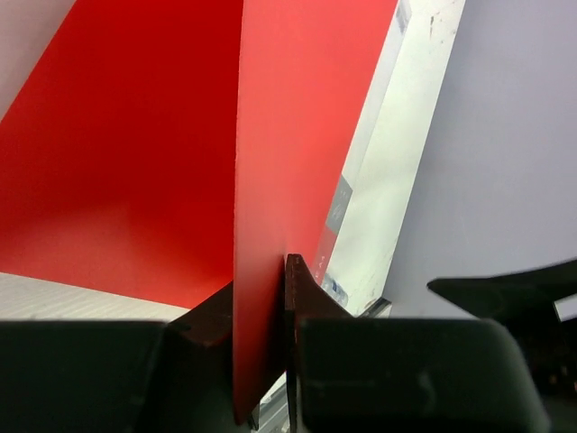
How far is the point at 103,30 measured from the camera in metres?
0.143

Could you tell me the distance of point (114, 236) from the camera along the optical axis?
0.169 metres

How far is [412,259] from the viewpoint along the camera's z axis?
0.666m

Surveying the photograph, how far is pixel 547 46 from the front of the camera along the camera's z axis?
47.7cm

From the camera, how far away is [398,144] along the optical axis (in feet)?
1.531

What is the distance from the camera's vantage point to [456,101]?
0.557 meters

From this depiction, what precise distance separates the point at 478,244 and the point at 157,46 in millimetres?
585

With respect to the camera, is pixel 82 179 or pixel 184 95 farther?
pixel 184 95

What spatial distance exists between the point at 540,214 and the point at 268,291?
0.572 m

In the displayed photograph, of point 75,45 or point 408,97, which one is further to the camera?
point 408,97

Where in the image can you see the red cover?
(297, 135)

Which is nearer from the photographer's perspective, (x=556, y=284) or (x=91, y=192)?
(x=91, y=192)

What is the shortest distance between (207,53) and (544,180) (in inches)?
21.20

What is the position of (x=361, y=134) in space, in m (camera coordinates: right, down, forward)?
(0.074, -0.091, 0.371)

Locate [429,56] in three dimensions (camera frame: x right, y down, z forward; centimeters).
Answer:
(17.7, -21.0, 44.5)

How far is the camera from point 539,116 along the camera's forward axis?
1.642 feet

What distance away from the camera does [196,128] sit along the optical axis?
0.596 ft

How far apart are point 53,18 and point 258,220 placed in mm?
123
